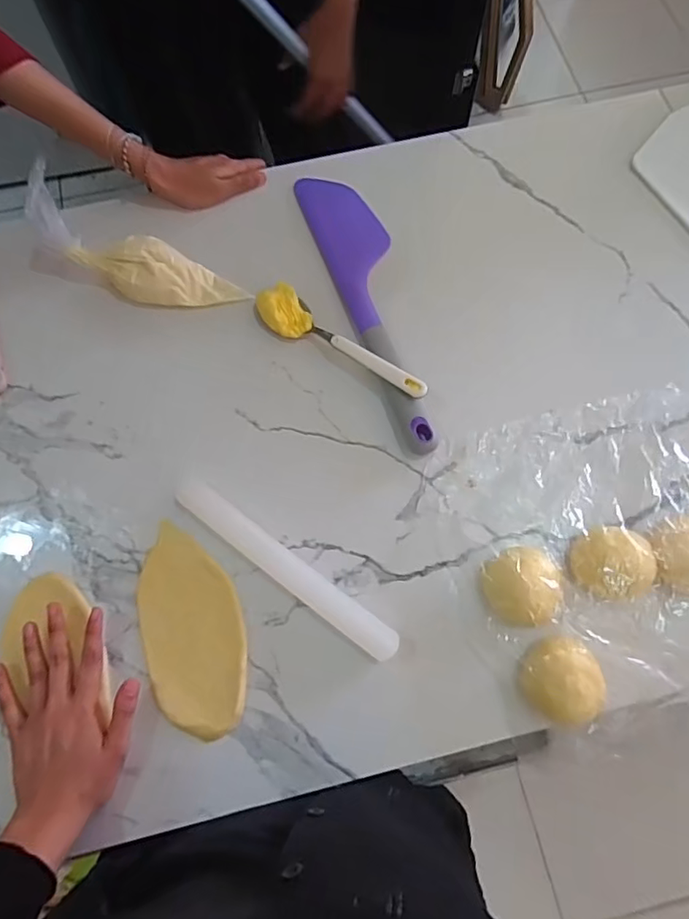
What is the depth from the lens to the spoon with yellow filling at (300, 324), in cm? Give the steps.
Opposite edges: (263, 290), (416, 399)
Real span across the line of sight ≈ 17.7 cm
Span in pixels = √((416 - 263)² + (399 - 290)²) = 188 px
Focal length ≈ 550 px
Depth = focal length · real span / span in pixels = 550 · 17.7 / 188 = 51.8 cm
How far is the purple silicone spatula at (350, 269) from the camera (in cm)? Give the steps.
Opposite edges: (314, 179), (435, 449)
Real span across the line of sight ≈ 28.8 cm
Span in pixels = √((435 - 314)² + (449 - 179)²) = 296 px
Depth = focal length · real span / span in pixels = 550 · 28.8 / 296 = 53.5 cm
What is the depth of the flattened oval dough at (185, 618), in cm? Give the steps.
Opposite edges: (170, 522), (211, 741)
Real span across the line of sight ≈ 18.7 cm
Span in pixels = √((211 - 170)² + (741 - 522)²) = 223 px
Depth = focal length · real span / span in pixels = 550 · 18.7 / 223 = 46.1 cm
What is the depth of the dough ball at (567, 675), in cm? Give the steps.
Opposite edges: (562, 636), (563, 726)
Real span across the line of sight ≈ 7.0 cm
Span in pixels = √((563 - 562)² + (726 - 636)²) = 90 px
Depth = focal length · real span / span in pixels = 550 · 7.0 / 90 = 42.8 cm
